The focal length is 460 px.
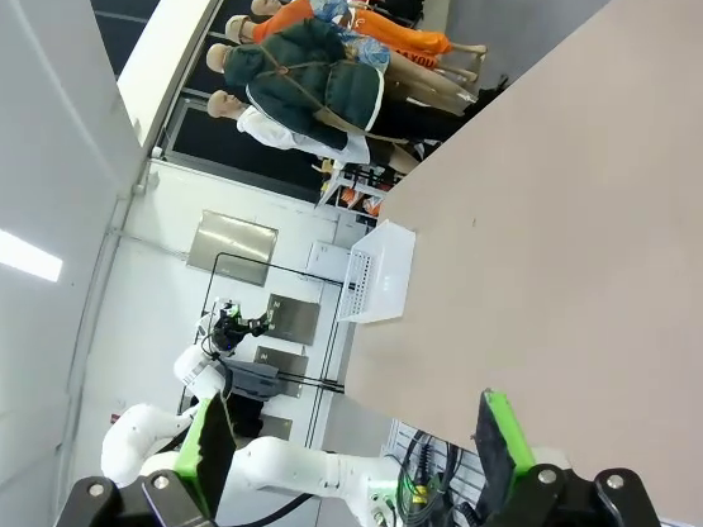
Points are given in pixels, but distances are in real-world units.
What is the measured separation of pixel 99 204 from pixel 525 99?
11.497 ft

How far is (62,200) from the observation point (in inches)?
102.32

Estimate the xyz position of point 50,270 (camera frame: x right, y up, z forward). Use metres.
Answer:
(-2.012, -0.046, 2.619)

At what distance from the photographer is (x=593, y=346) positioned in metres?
0.425

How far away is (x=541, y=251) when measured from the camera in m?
0.558

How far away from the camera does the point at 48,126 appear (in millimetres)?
2119

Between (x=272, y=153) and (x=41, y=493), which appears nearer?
(x=41, y=493)

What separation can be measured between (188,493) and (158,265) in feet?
13.842

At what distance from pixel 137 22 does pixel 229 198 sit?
2039 millimetres

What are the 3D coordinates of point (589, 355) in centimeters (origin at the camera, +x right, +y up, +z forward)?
(24.6, -9.5, 42.6)

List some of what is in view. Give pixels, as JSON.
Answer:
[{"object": "basket", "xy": [376, 275]}]

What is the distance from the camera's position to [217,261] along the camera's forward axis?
407.7 cm

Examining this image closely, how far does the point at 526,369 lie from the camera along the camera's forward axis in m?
0.524

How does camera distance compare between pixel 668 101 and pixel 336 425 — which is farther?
pixel 336 425

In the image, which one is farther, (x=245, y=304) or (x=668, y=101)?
(x=245, y=304)

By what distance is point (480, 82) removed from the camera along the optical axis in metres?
2.877

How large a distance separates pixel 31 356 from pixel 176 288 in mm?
1598

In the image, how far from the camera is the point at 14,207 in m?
1.986
